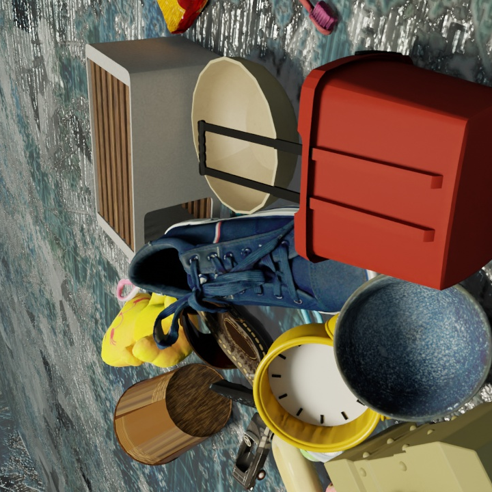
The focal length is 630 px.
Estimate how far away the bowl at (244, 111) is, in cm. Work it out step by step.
Edge pixels: (229, 56), (248, 214)
Physical size across the line of sight ≈ 15.8 cm
Size in pixels = sqrt((248 - 229)^2 + (214 - 56)^2) = 159 px
Distance = focal length * physical size / size in pixels = 630 * 15.8 / 159 = 62.6 cm
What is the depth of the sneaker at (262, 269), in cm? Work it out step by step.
Edge pixels: (155, 319), (365, 274)
Physical size across the line of sight ≈ 21.1 cm
Size in pixels = sqrt((365 - 155)^2 + (319 - 274)^2) = 215 px
Distance = focal length * physical size / size in pixels = 630 * 21.1 / 215 = 61.8 cm
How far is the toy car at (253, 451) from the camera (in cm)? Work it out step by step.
Edge pixels: (259, 415), (245, 489)
Physical size across the line of sight ≈ 9.4 cm
Size in pixels = sqrt((259 - 245)^2 + (489 - 415)^2) = 75 px
Distance = focal length * physical size / size in pixels = 630 * 9.4 / 75 = 79.0 cm
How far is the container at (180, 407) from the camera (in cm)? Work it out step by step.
Edge pixels: (117, 441), (229, 399)
Physical size across the line of sight ≈ 17.4 cm
Size in pixels = sqrt((229 - 117)^2 + (441 - 399)^2) = 120 px
Distance = focal length * physical size / size in pixels = 630 * 17.4 / 120 = 91.3 cm
